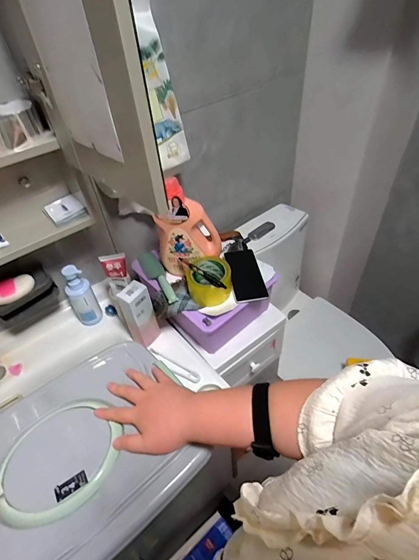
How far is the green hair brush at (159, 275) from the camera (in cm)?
80.7
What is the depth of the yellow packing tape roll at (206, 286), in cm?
75.4
